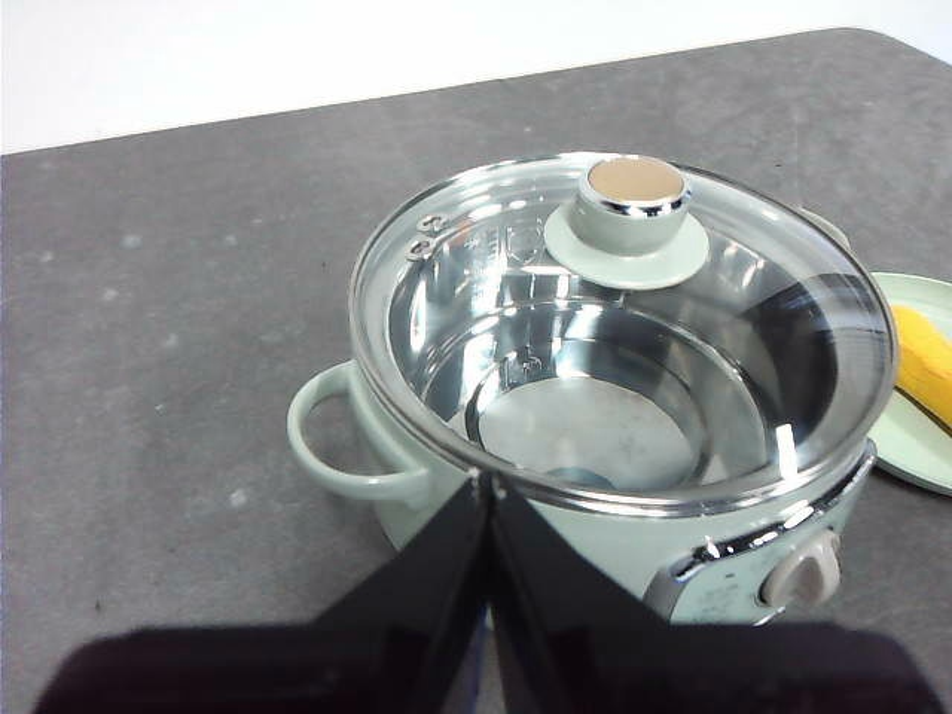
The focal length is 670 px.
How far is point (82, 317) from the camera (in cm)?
50.5
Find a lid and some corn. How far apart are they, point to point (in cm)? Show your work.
Lid: at (616, 330), depth: about 42.1 cm
Corn: at (924, 378), depth: about 42.5 cm
Offset in the image plane: about 19.5 cm
Depth offset = 42.5 - 42.1 = 0.4 cm
Total distance = sqrt(offset in the image plane^2 + depth offset^2) = sqrt(19.5^2 + 0.4^2) = 19.5 cm
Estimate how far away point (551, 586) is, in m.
0.086
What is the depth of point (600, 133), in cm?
72.6
